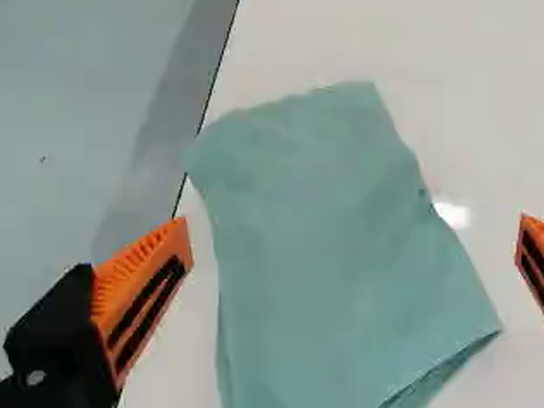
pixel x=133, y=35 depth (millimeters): 1392
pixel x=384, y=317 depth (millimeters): 272
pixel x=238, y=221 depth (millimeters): 308
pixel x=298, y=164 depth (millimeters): 306
